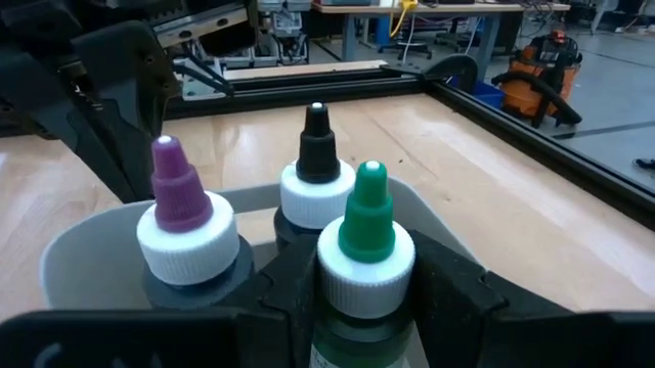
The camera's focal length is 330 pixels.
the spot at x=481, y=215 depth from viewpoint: 21.7 cm
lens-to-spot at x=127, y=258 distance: 12.8 cm
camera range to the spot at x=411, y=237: 9.8 cm
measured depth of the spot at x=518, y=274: 17.9 cm
